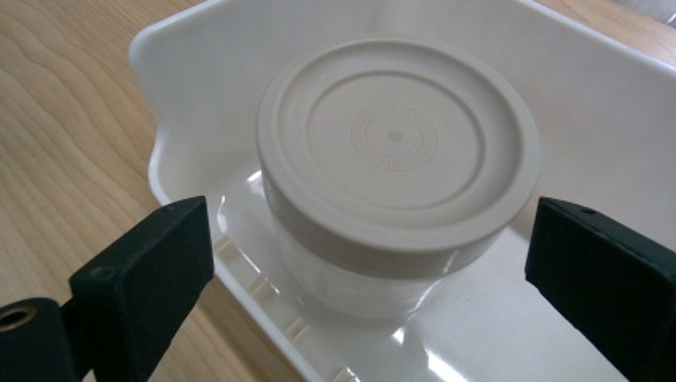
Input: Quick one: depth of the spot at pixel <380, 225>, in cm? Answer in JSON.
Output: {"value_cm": 8.1}
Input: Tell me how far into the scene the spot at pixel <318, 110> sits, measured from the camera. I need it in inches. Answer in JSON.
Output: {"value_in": 4.1}
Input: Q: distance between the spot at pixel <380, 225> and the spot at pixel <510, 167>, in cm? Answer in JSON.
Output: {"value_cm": 4.0}
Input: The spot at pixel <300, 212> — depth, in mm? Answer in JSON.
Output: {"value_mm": 83}
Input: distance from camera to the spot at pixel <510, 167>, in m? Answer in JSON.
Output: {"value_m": 0.092}
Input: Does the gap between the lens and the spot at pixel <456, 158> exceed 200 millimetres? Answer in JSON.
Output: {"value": false}
